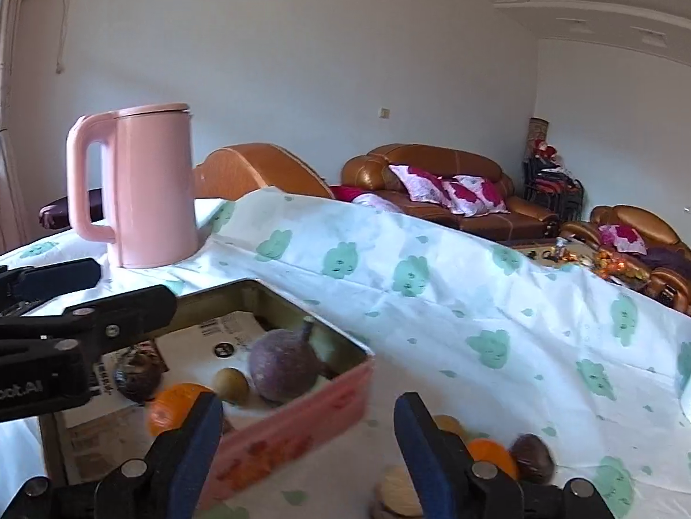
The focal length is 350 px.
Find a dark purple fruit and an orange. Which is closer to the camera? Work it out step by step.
Dark purple fruit: pixel (284, 366), depth: about 21.8 cm
Orange: pixel (172, 403), depth: about 18.7 cm
Compare the depths: 18.7 < 21.8
Closer: orange
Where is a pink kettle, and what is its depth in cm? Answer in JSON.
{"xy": [146, 163], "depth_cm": 38.6}
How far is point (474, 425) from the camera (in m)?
0.223
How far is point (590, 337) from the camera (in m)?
0.311
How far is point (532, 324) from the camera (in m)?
0.339
